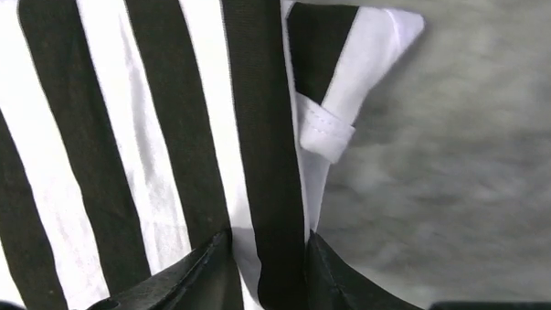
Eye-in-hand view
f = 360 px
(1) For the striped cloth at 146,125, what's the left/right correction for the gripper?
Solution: Should be 4.7 cm left.
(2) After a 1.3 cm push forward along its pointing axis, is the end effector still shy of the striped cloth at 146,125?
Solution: Yep
